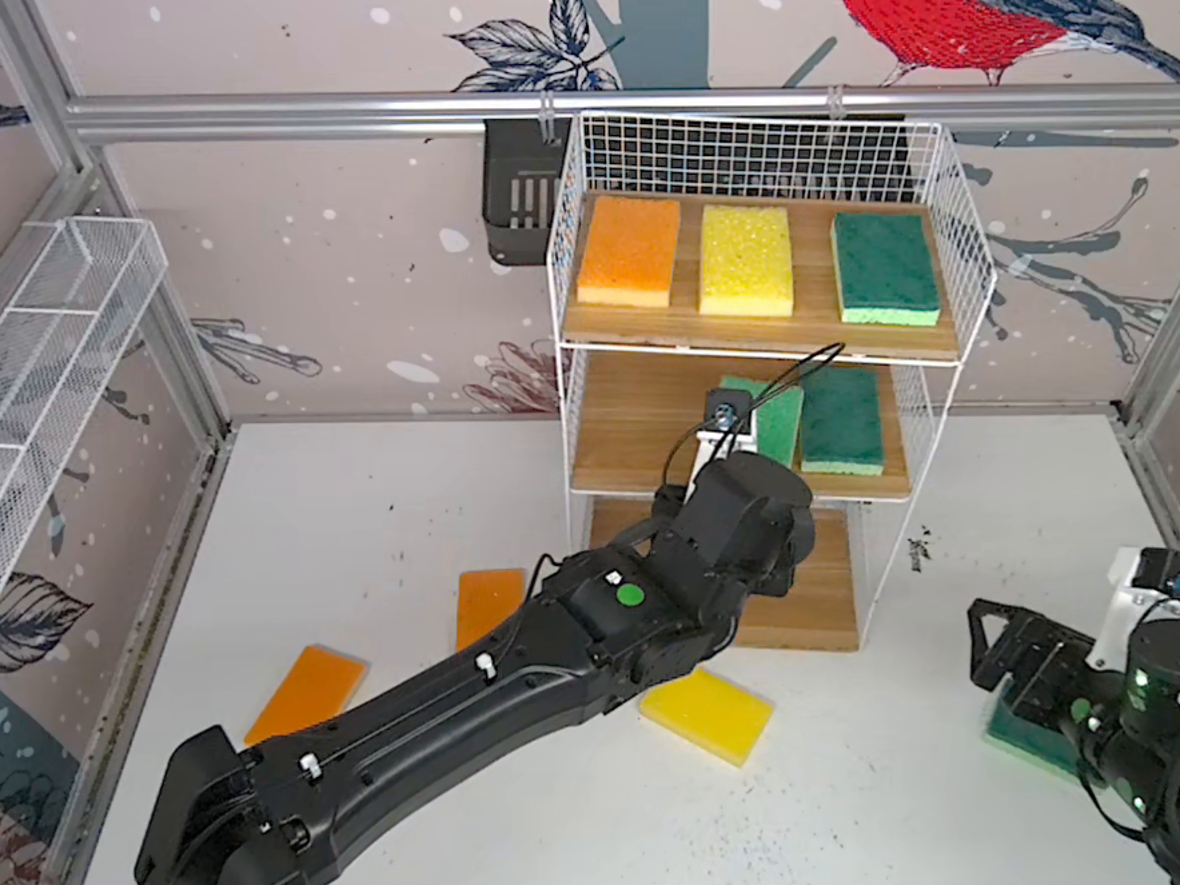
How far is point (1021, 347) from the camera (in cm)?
120.8
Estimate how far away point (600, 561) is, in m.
0.581
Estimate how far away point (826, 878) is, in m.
0.867
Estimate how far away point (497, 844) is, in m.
0.887
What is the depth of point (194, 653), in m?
1.012
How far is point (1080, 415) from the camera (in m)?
1.241
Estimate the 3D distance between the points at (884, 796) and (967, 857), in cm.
8.8
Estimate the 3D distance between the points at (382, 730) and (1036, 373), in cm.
103.0
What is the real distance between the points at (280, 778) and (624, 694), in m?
0.194
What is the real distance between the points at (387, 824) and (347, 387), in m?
0.872
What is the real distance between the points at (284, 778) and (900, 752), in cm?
65.9
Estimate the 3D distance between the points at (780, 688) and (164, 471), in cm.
78.6
